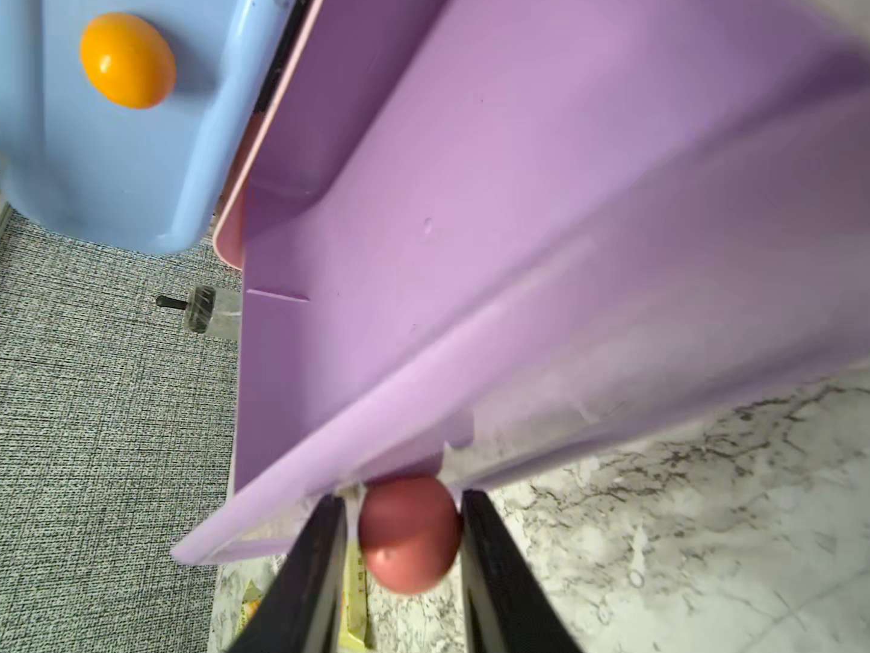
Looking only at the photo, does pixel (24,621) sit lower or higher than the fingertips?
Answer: In the photo, pixel (24,621) appears lower than the fingertips.
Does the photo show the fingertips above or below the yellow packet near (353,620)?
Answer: The fingertips appear above the yellow packet near (353,620) in the photo.
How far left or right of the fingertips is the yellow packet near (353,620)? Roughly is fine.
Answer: Should be 3 cm to the left.
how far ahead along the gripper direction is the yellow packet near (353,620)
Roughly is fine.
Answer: 9 cm from the fingertips.
